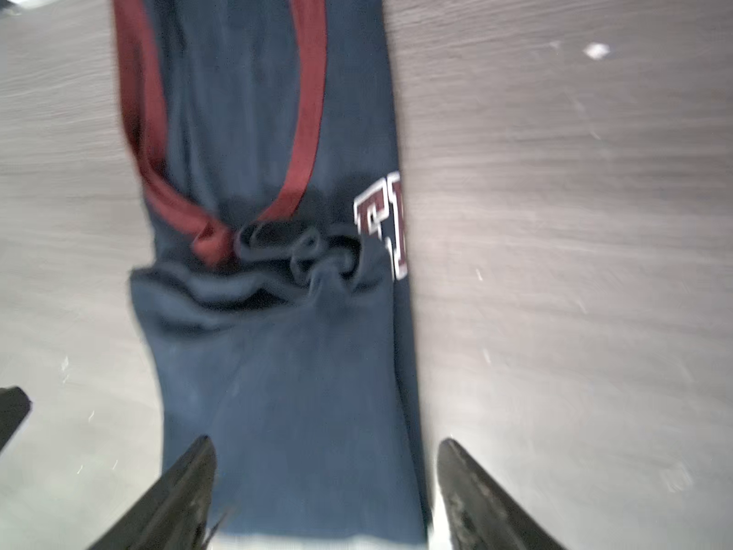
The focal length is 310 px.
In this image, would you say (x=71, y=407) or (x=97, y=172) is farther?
(x=71, y=407)

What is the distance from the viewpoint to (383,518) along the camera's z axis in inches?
8.28

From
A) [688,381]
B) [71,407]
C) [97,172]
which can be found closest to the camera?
[688,381]

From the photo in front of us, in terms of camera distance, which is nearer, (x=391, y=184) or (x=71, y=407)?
(x=391, y=184)

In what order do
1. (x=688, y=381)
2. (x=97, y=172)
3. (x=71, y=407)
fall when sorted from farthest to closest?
(x=71, y=407) > (x=97, y=172) > (x=688, y=381)

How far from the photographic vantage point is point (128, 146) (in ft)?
0.835

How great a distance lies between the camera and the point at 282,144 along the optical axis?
229 mm

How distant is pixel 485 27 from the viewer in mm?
188

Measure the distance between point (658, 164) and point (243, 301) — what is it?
9.77 inches

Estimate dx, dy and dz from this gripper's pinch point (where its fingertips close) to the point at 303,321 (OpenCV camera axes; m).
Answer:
(-0.033, -0.021, 0.118)

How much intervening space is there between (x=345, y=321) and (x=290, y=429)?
0.275 feet

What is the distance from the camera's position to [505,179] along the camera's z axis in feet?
0.625

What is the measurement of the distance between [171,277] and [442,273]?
205 millimetres

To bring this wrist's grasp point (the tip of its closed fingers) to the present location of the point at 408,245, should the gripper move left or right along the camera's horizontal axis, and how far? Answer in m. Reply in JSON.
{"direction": "right", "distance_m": 0.039}

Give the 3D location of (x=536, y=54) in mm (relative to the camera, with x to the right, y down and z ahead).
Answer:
(92, -114, 182)

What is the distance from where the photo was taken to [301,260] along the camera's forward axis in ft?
0.680

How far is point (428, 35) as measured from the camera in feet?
0.646

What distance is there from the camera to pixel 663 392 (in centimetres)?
17.8

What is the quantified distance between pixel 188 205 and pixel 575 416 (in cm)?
30.7

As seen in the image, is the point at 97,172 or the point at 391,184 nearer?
the point at 391,184

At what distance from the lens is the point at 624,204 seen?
177 mm

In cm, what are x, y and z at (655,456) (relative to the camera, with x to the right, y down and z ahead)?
(15.0, 8.9, 18.1)

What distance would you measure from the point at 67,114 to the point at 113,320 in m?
0.222

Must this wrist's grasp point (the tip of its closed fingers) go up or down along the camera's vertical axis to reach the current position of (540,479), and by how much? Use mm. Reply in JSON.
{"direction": "down", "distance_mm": 63}

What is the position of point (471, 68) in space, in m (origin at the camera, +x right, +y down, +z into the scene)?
(0.061, -0.114, 0.192)

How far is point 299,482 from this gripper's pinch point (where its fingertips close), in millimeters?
156

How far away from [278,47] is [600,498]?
34.1cm
